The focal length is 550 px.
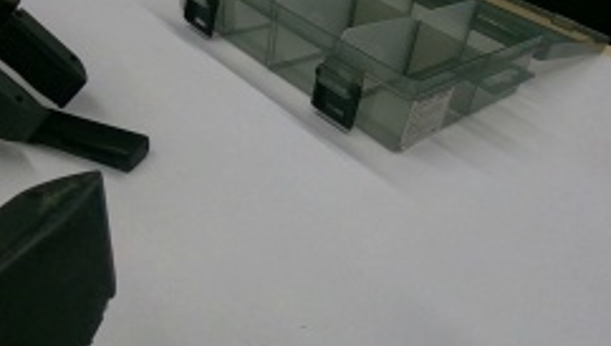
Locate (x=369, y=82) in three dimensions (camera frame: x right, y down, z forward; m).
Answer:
(0.031, -0.043, 0.257)

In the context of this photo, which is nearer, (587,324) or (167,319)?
(167,319)

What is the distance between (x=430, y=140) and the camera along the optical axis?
282 mm

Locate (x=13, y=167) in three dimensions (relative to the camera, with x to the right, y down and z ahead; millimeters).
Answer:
(-116, -2, 222)

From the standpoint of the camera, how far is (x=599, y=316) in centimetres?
20.1

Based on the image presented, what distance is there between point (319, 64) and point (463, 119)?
88 mm

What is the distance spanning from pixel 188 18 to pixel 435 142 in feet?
0.56

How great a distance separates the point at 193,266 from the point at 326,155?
0.296 ft

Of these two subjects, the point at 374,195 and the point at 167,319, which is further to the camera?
the point at 374,195

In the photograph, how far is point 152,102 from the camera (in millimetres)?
274

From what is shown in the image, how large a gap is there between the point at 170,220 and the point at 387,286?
0.279 feet

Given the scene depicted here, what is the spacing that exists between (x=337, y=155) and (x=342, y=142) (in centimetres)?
1.2

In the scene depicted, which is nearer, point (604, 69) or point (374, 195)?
point (374, 195)

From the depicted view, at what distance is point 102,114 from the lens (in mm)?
259

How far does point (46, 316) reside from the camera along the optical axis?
2.66 inches

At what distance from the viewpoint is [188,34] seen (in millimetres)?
338

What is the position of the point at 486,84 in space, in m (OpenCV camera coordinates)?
(0.094, -0.046, 0.279)

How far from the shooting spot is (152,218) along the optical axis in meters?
0.21

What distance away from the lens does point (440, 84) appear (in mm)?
254

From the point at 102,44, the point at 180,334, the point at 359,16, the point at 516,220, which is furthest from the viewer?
the point at 359,16

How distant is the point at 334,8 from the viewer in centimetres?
32.3

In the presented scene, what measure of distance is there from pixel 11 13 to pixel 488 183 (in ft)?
0.73

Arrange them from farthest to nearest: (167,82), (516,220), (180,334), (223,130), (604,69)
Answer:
(604,69)
(167,82)
(223,130)
(516,220)
(180,334)
